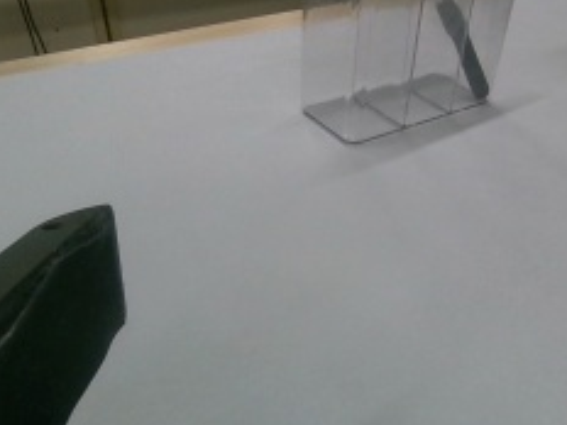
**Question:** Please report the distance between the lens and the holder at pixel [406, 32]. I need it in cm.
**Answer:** approx. 28.9 cm

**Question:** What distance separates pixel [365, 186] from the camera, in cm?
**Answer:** approx. 28.5 cm

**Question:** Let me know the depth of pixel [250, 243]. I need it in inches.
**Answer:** approx. 9.8 in

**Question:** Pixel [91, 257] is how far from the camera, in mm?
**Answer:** approx. 84 mm

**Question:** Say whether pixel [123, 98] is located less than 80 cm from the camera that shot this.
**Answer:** yes

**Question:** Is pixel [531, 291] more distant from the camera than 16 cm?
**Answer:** yes

